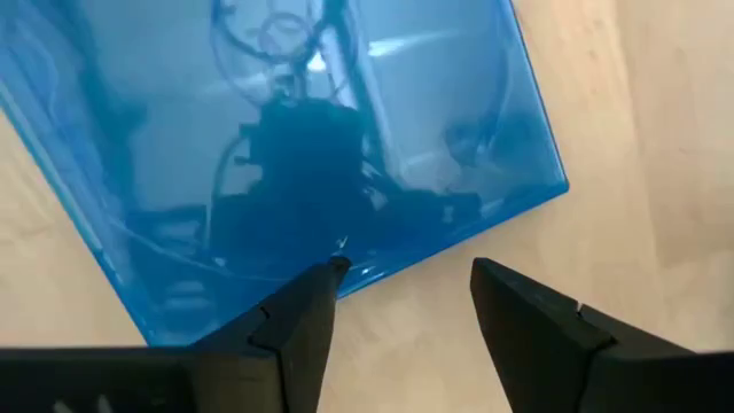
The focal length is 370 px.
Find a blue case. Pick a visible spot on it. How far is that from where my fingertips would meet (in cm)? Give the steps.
Where the fingertips would meet: pixel (404, 271), depth ≈ 10.9 cm
Blue case: pixel (264, 135), depth ≈ 10.8 cm
Ahead = object depth - fingertip depth = 10.8 - 10.9 = -0.1 cm
Right of the fingertips ≈ -4.1 cm
Down from the fingertips ≈ -4.0 cm
Straight-line distance = √(ahead² + right² + down²) = √((-0.1)² + (-4.1)² + (-4.0)²) = 5.7 cm
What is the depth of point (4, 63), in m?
0.095
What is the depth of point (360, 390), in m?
0.126
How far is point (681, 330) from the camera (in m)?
0.146
